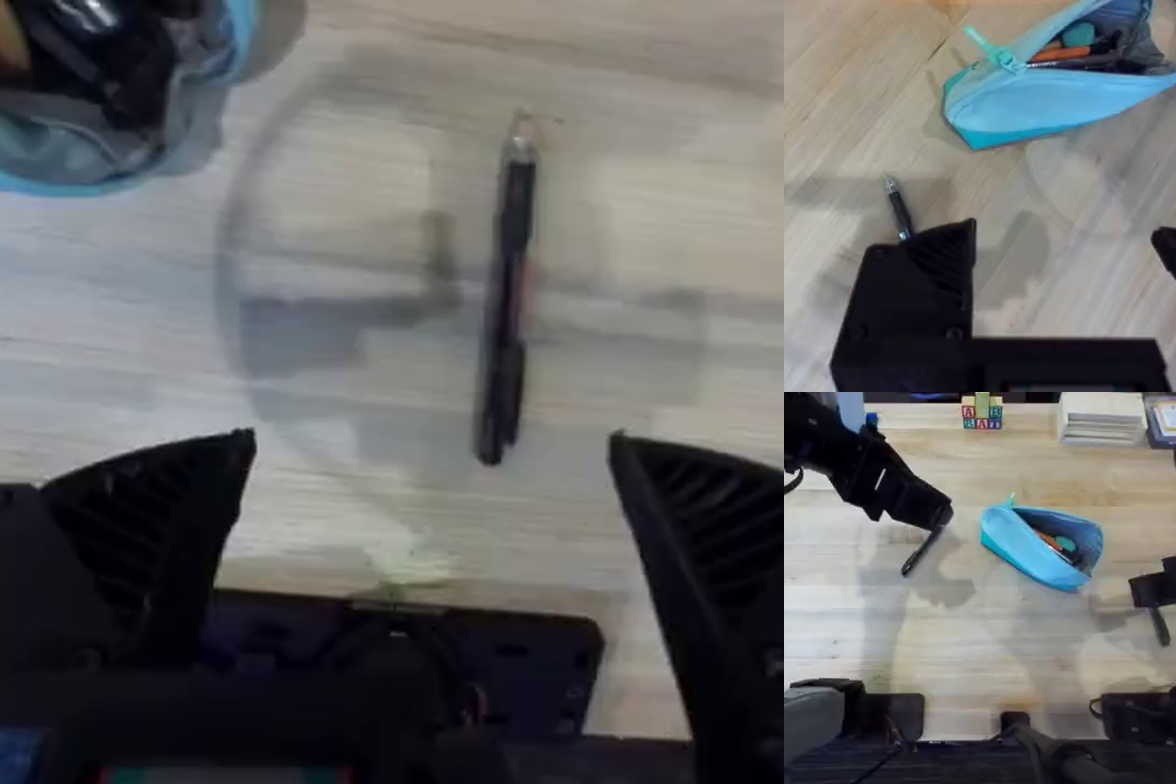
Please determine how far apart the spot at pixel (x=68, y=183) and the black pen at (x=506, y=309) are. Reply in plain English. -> Between the spot at pixel (x=68, y=183) and the black pen at (x=506, y=309), the distance is 169 millimeters.
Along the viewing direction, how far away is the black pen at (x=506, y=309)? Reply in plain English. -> From the lens, the black pen at (x=506, y=309) is about 323 millimeters away.
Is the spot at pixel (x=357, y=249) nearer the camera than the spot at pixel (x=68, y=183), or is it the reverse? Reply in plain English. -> Between the spot at pixel (x=357, y=249) and the spot at pixel (x=68, y=183), the one closer to the camera is the spot at pixel (x=68, y=183).
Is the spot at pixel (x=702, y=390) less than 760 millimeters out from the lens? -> yes
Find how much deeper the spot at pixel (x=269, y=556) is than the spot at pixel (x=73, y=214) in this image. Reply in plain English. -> In this image, the spot at pixel (x=269, y=556) is behind the spot at pixel (x=73, y=214) by roughly 55 millimeters.
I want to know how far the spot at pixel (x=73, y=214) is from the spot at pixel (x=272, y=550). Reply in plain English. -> Between the spot at pixel (x=73, y=214) and the spot at pixel (x=272, y=550), the distance is 165 millimeters.
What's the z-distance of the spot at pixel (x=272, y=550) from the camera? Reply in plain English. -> Seen from the camera, the spot at pixel (x=272, y=550) lies at a depth of 364 millimeters.
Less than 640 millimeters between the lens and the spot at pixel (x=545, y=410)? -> yes
